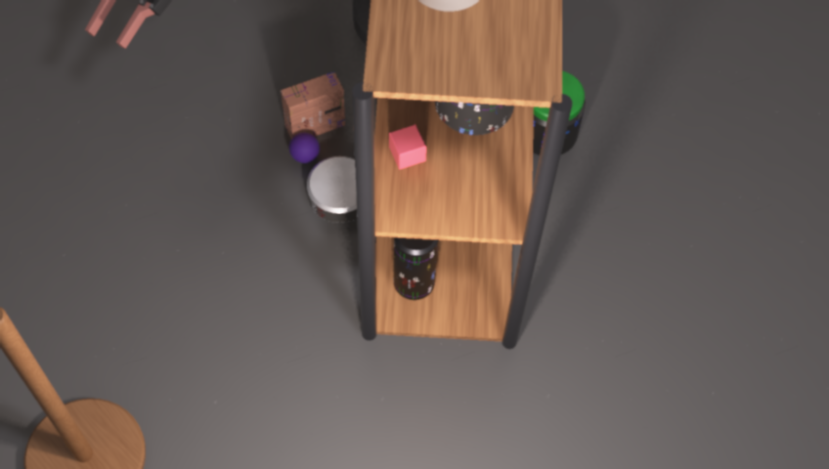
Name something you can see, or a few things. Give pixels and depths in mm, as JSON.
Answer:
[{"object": "ball", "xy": [304, 148], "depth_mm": 1690}, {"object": "box", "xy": [314, 106], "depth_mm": 1678}]

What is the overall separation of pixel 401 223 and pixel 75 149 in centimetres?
57.2

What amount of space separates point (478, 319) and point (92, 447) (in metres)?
0.490

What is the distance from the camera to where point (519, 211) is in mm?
1382

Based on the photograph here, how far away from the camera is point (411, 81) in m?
1.139

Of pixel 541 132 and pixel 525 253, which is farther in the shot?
pixel 541 132

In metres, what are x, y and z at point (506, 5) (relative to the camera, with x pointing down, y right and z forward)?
(-0.209, 0.084, 1.180)

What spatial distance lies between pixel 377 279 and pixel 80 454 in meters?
0.418

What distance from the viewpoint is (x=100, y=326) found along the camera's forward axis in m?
1.606

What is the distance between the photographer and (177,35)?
1.814 meters

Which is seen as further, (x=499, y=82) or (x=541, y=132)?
(x=541, y=132)

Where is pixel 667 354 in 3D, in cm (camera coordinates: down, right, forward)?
(14.9, 31.4, 160.5)

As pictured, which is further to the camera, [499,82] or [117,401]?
[117,401]

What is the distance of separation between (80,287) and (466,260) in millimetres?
490

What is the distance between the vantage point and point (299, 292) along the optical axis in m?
1.634

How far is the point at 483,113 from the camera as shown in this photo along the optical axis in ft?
4.533

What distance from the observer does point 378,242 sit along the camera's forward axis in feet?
5.444

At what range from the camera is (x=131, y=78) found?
1779 millimetres
